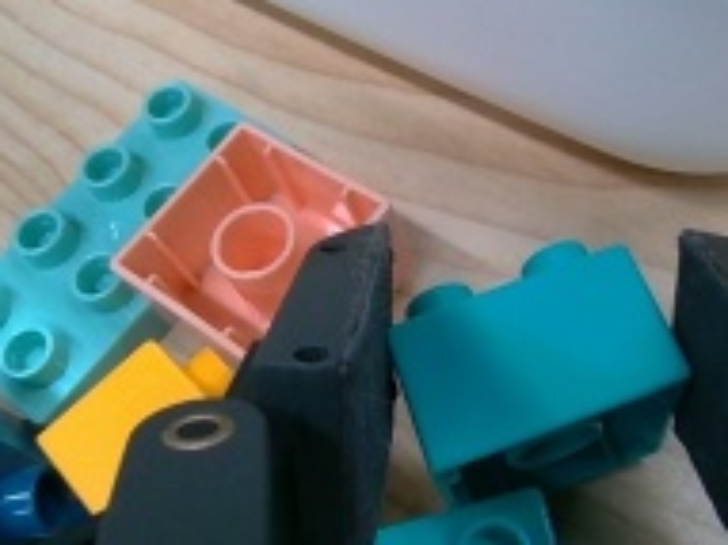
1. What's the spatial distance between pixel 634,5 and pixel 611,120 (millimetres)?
26
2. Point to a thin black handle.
Thin black handle not visible.
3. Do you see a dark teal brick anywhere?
Yes.
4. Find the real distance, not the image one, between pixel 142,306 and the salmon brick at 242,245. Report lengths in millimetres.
23
